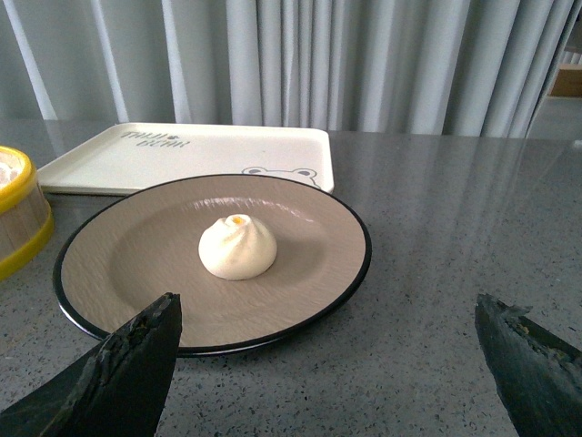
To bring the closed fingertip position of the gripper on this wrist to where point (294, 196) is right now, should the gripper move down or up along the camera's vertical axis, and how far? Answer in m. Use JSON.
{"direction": "up", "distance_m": 0.048}

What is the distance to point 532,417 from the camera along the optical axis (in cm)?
7.9

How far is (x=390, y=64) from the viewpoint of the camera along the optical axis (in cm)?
62.8

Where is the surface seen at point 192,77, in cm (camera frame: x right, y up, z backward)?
(-18.0, 26.4, -65.5)

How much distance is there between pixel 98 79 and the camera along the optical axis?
0.71m

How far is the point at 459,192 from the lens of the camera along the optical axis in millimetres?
464

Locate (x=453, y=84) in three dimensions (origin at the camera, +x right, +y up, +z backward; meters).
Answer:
(0.297, 0.255, -0.660)

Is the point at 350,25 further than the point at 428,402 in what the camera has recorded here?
Yes

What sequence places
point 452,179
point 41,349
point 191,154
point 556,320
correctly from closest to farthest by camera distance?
1. point 41,349
2. point 556,320
3. point 452,179
4. point 191,154

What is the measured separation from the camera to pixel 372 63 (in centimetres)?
64.1

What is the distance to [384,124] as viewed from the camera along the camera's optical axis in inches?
27.31

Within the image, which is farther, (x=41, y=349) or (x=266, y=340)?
(x=41, y=349)

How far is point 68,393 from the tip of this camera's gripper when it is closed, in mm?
61

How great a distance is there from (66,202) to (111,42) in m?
0.35

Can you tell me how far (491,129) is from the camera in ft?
2.24

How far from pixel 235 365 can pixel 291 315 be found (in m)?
0.06

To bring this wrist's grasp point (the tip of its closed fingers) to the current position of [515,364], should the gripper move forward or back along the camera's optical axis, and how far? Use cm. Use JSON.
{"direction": "back", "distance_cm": 1.7}

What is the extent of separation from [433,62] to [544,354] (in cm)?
66.7

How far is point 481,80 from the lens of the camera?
63.7 cm

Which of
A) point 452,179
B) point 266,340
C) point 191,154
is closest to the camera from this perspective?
point 266,340

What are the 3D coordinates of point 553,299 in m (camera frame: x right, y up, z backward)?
(0.212, -0.061, -0.290)

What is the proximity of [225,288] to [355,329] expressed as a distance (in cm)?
9.7

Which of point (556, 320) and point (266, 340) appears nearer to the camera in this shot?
point (266, 340)

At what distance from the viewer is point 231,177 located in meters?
0.36

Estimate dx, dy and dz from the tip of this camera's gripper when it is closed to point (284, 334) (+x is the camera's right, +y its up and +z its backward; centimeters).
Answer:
(-1.2, -3.7, -9.2)

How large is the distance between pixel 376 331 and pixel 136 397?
20.7 centimetres

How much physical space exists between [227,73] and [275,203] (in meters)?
0.43
